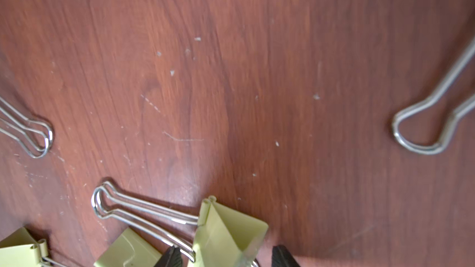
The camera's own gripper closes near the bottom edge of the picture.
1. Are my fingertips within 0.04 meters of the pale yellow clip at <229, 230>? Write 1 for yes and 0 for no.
1
